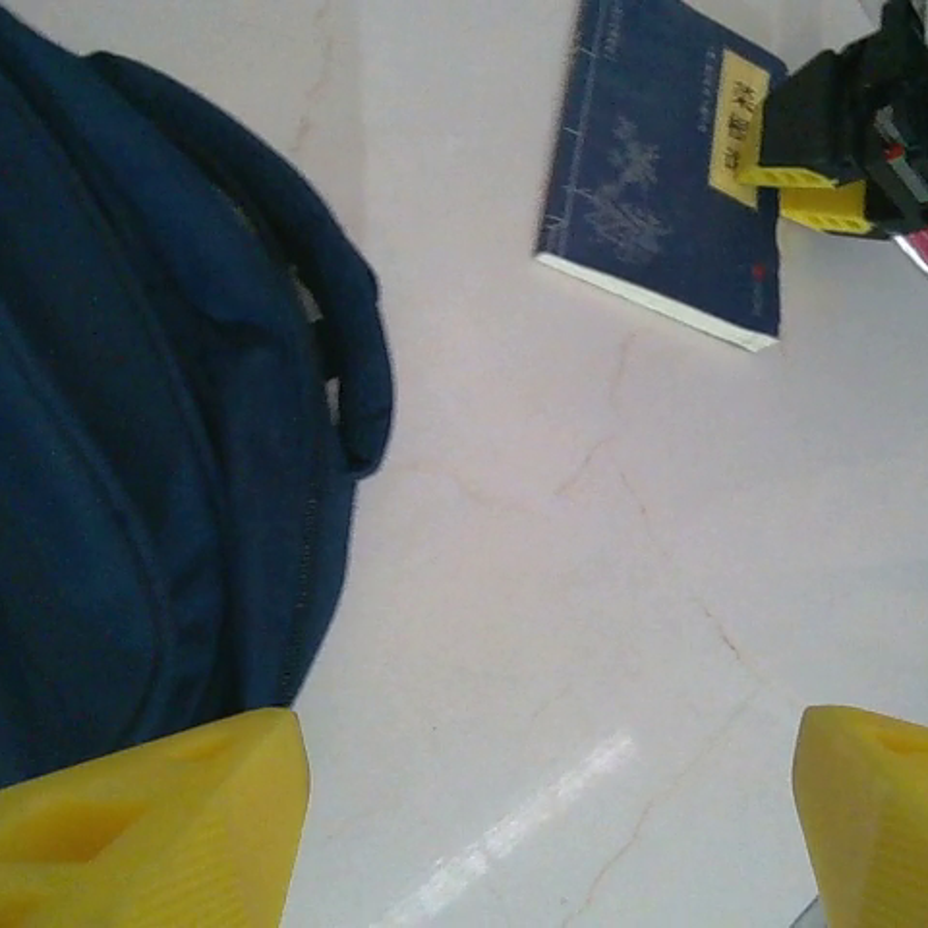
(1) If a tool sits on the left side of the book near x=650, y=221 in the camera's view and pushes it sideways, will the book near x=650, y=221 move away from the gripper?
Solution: Yes.
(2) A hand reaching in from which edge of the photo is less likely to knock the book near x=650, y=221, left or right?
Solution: Left.
